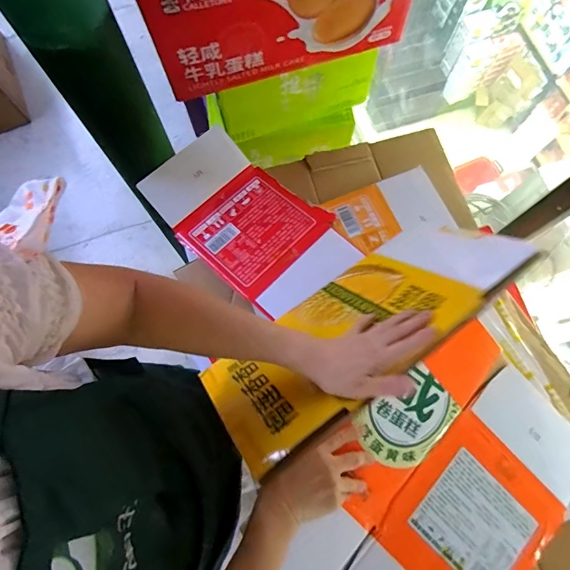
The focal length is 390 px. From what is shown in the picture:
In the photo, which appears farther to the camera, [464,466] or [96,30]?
[464,466]

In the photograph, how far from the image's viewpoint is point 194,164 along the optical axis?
0.711m

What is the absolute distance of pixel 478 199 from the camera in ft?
5.906

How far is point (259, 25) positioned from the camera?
555 millimetres

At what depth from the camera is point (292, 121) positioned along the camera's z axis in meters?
0.880

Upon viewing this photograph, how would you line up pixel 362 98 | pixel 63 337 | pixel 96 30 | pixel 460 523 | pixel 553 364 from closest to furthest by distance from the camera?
1. pixel 63 337
2. pixel 96 30
3. pixel 460 523
4. pixel 553 364
5. pixel 362 98

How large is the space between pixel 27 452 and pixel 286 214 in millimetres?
553

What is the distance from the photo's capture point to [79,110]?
0.536m

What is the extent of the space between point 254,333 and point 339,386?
0.099m

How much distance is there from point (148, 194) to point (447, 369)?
0.577 metres

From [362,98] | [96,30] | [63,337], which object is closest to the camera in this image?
[63,337]

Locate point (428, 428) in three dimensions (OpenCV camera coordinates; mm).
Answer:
(198, 198, 532)

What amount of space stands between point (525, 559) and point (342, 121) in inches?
34.64

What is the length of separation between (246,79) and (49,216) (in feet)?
1.569

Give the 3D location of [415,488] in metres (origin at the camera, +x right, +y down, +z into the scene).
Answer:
(0.177, 0.276, 0.524)

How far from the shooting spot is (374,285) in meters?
0.543

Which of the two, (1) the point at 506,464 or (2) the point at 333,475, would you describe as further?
(1) the point at 506,464

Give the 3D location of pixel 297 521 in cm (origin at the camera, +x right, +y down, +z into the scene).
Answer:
(1.4, 25.3, 41.3)

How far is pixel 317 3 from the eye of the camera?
0.545 m

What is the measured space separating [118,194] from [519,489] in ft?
5.568

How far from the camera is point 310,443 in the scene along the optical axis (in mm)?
383

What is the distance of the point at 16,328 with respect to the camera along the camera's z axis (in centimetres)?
24.1
